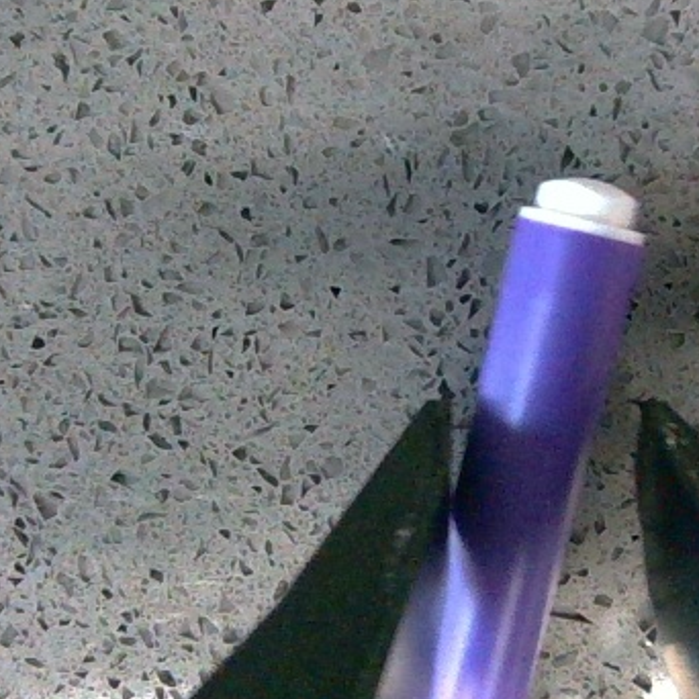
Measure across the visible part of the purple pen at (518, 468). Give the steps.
Real size ≈ 1.4 cm
Edges: (466, 453), (579, 486)
Size in the image = √((579 - 466)² + (486 - 453)²) = 118 px
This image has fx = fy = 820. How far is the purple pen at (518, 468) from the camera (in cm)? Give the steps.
Distance = focal length · real size / size in the image = 820 · 1.4 / 118 = 9.7 cm
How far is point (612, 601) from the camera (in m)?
0.107
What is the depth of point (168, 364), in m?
0.108
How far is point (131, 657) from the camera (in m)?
0.110
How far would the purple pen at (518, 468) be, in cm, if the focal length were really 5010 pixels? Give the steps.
Distance = focal length · real size / size in the image = 5010 · 1.4 / 118 = 59.4 cm
